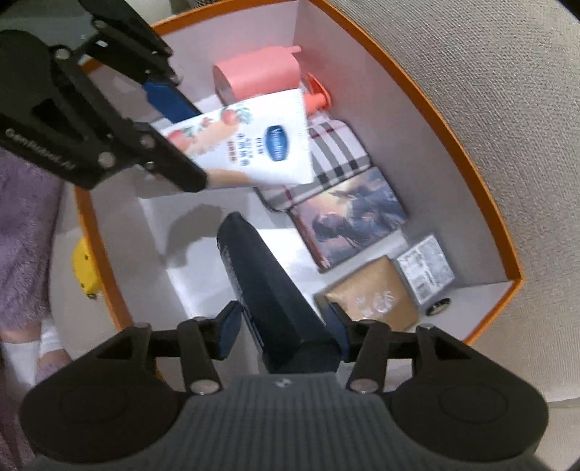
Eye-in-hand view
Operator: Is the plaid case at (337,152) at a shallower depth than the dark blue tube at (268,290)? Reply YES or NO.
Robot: NO
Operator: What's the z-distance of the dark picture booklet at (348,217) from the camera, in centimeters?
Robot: 23.0 cm or so.
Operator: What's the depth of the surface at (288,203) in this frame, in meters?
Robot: Depth: 0.235 m.
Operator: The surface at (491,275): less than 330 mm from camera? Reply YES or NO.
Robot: YES
